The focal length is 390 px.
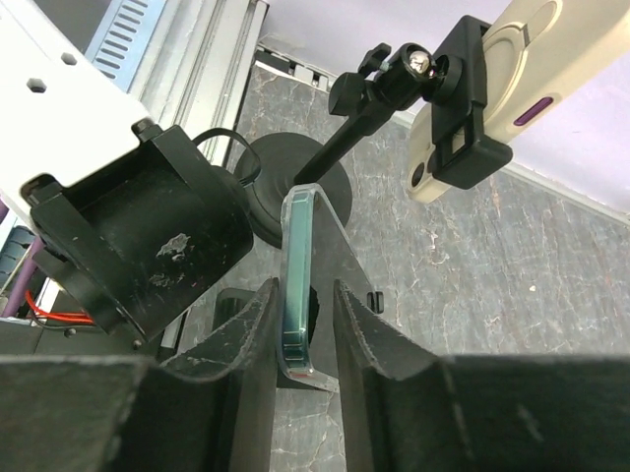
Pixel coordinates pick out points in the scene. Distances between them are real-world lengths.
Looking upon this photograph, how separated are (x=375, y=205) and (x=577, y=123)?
332 mm

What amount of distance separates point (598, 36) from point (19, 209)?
8.62 inches

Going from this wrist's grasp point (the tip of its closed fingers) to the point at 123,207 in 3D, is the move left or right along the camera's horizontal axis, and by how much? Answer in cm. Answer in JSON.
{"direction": "left", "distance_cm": 7.3}

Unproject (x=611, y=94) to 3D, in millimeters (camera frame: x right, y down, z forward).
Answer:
(358, -170, 457)

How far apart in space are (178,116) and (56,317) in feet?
0.598

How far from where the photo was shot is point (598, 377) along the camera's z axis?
0.033 m

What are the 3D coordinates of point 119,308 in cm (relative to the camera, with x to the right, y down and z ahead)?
(-7.5, 2.8, 14.7)

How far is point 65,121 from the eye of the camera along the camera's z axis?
145 mm

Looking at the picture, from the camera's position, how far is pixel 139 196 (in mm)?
156

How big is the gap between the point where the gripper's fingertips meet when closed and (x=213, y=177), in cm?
6.5

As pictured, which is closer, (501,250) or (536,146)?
(501,250)

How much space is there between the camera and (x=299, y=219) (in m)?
0.146

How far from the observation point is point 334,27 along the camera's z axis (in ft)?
1.398

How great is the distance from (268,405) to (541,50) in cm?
17.7

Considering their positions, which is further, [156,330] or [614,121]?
[614,121]

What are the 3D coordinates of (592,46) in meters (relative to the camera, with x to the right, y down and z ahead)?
(0.101, -0.069, 0.139)

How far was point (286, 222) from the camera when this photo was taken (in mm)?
147

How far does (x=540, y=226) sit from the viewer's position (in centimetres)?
49.4

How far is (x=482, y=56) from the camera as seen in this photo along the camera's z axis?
0.205 meters

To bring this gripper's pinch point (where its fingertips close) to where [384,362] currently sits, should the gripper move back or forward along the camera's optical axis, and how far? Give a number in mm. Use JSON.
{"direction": "back", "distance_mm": 74}

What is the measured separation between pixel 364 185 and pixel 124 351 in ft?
0.850

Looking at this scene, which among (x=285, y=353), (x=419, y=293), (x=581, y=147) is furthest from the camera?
(x=581, y=147)

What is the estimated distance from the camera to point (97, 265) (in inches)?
5.52

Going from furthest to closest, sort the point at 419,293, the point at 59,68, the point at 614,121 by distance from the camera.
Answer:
the point at 614,121 > the point at 419,293 > the point at 59,68

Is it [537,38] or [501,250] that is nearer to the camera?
[537,38]

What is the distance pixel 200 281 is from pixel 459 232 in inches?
13.23

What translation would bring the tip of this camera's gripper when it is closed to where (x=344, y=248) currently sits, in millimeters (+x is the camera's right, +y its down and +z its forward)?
(17, -15, 44)
